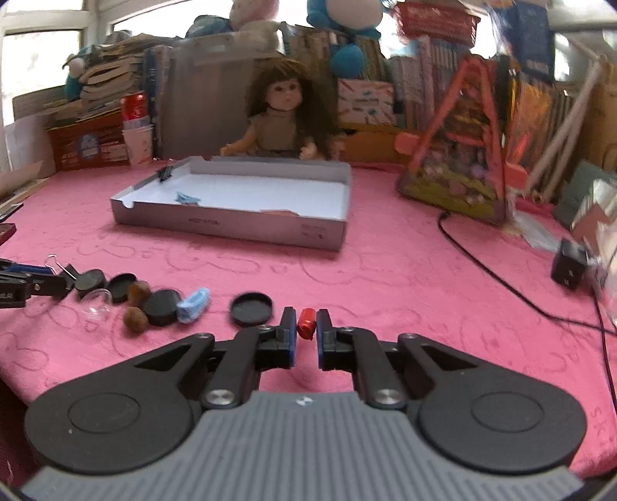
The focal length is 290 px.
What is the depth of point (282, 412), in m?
0.052
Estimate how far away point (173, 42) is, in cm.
52.5
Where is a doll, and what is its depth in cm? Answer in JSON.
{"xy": [292, 122], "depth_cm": 50.7}
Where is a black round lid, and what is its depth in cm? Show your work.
Pixel: (251, 308)
Edges: (230, 310), (272, 307)
Span in the image = √((272 - 230)² + (310 - 307)²) = 42 px
True span ≈ 3.2 cm
Depth = focal length · true span / span in the image = 290 · 3.2 / 42 = 22.1 cm
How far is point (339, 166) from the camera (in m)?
0.469
